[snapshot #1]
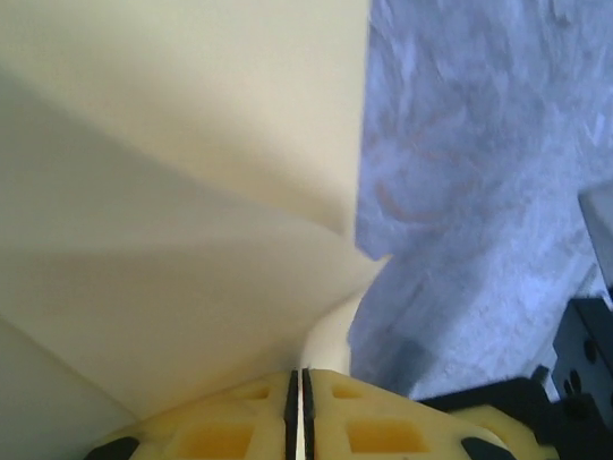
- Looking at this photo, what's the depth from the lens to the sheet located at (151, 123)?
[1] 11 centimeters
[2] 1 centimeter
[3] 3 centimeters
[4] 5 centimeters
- [4] 5 centimeters
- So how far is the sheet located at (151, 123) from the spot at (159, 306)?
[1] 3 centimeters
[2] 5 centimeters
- [1] 3 centimeters
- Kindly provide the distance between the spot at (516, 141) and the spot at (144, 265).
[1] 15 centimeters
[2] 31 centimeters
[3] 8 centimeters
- [1] 15 centimeters
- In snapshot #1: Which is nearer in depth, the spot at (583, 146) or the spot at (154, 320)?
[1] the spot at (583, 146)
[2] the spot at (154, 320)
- [2] the spot at (154, 320)
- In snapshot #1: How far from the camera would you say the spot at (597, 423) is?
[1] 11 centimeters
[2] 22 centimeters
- [1] 11 centimeters
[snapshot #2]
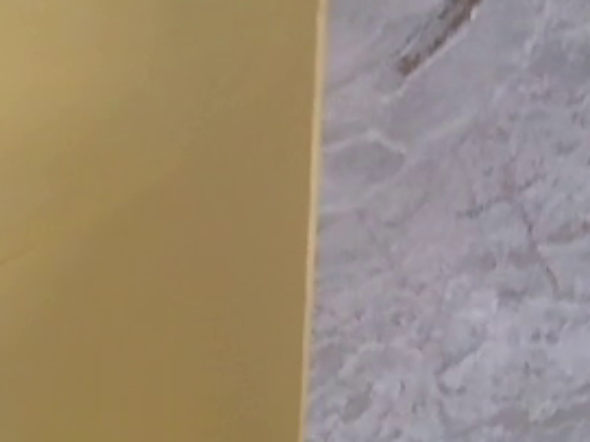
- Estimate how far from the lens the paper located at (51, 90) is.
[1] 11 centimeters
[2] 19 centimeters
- [1] 11 centimeters
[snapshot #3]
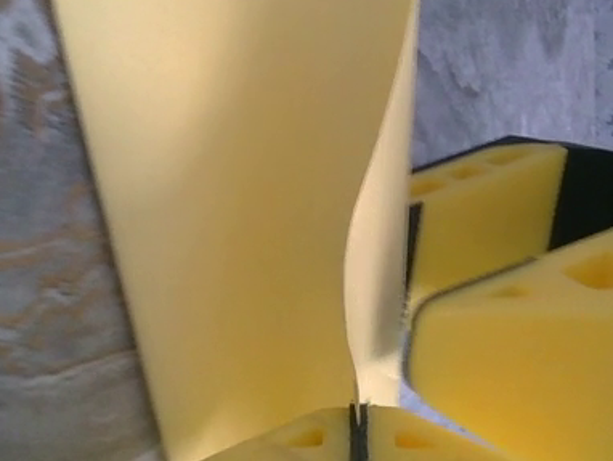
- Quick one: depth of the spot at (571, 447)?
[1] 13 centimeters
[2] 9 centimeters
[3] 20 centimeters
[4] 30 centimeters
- [2] 9 centimeters
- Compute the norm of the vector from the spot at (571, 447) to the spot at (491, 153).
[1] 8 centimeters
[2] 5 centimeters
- [1] 8 centimeters
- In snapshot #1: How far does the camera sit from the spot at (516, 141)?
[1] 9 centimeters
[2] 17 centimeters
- [2] 17 centimeters
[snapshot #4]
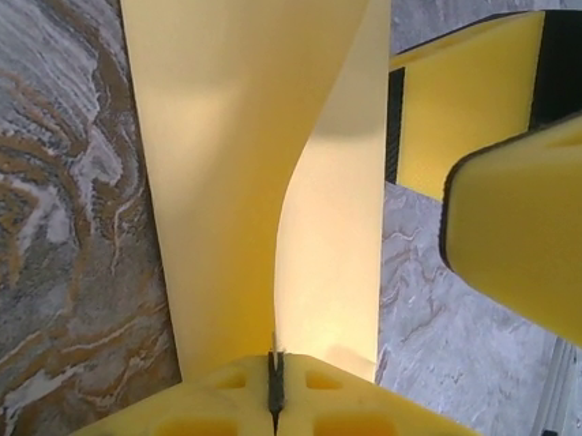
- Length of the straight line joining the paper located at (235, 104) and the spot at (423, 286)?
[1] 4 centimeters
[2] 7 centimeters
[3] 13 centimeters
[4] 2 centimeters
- [3] 13 centimeters
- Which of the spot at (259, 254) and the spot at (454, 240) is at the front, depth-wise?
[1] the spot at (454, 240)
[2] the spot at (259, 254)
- [1] the spot at (454, 240)
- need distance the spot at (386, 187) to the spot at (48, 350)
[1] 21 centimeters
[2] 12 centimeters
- [2] 12 centimeters
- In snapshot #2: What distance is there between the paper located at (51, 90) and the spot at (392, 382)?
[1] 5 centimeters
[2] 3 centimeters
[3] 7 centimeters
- [3] 7 centimeters
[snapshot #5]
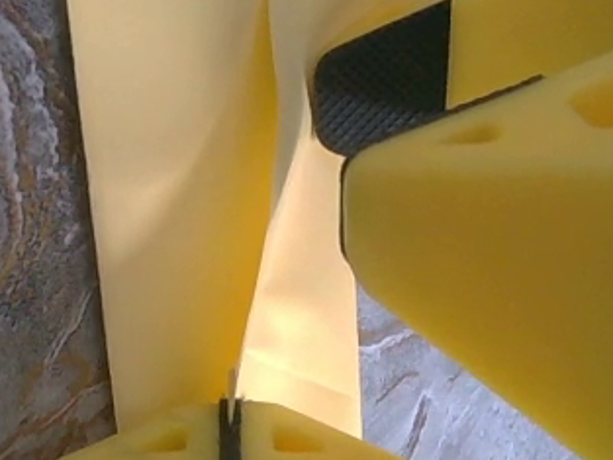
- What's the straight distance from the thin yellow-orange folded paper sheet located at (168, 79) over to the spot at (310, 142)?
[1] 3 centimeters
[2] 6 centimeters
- [1] 3 centimeters
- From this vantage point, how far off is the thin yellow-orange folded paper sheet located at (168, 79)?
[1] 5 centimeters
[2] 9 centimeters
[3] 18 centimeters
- [2] 9 centimeters
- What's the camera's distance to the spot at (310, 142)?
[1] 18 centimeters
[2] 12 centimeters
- [2] 12 centimeters
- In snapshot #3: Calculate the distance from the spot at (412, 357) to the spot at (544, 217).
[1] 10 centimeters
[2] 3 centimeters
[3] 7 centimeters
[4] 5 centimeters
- [3] 7 centimeters
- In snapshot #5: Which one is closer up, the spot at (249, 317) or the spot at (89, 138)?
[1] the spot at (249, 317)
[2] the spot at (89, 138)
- [2] the spot at (89, 138)
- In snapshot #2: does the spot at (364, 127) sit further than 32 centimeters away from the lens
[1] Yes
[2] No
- [2] No
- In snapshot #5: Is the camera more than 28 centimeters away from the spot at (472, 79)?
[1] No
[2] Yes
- [1] No
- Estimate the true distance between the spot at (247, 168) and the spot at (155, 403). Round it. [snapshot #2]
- 4 centimeters
